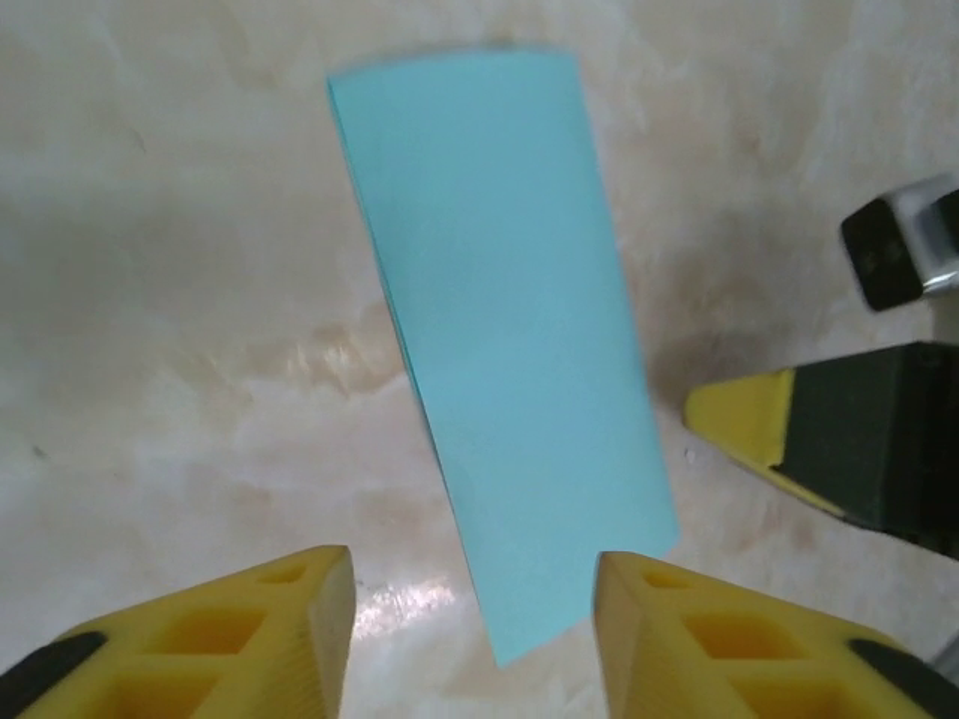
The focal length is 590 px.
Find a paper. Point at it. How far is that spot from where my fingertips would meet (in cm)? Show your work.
Where the fingertips would meet: at (474, 579), depth ≈ 9.4 cm
Paper: at (471, 158), depth ≈ 18.9 cm
Ahead = object depth − fingertip depth = 18.9 − 9.4 = 9.5 cm
Right of the fingertips ≈ 0.0 cm
Down from the fingertips ≈ -10.1 cm
Distance = √(ahead² + right² + down²) = √(9.5² + 0.0² + (-10.1)²) = 13.9 cm
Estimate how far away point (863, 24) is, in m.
0.35
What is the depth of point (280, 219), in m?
0.15
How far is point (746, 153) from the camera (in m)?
0.28
